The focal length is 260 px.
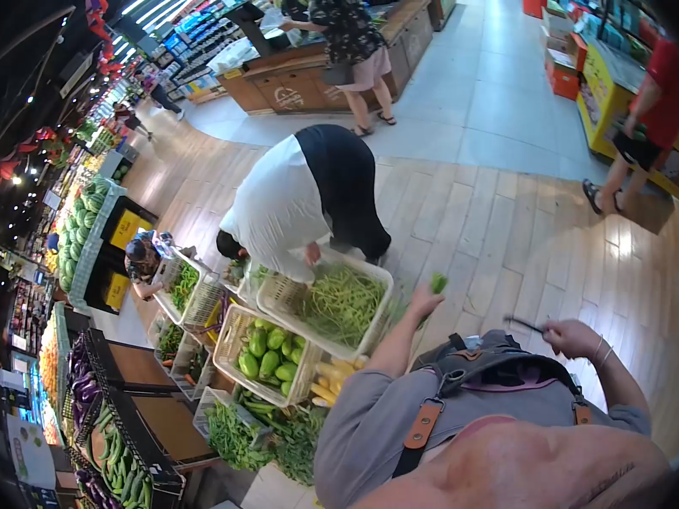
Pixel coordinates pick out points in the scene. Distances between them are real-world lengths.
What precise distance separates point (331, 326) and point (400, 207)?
0.901 meters

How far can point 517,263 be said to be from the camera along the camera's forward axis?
133.6 centimetres

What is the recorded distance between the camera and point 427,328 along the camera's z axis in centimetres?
139.8

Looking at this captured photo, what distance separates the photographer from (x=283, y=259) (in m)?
1.113

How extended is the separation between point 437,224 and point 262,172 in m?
1.153

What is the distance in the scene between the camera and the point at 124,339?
2308 mm

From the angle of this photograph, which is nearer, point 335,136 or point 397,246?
point 335,136

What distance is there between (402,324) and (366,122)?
1995 mm

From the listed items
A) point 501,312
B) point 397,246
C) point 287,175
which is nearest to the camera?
point 287,175

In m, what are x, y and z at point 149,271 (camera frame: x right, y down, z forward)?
(-1.746, 0.146, 1.933)

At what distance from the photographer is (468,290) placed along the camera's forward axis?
1380 mm

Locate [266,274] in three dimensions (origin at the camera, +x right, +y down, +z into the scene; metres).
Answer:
(-0.421, 0.115, 1.465)

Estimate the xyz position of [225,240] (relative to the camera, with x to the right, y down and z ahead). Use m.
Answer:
(-0.517, -0.064, 1.112)

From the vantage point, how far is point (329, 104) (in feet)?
7.371

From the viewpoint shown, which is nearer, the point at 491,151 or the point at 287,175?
the point at 287,175

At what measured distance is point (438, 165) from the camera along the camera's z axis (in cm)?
184.0

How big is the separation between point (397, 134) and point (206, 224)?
6.788ft

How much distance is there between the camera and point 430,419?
0.213 m

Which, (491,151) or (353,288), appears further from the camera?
(491,151)

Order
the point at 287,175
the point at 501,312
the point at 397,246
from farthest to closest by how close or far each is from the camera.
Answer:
the point at 397,246
the point at 501,312
the point at 287,175

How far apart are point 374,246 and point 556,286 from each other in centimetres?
120.2

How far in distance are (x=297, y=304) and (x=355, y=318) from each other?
496mm

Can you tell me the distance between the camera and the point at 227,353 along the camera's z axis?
4.935 feet
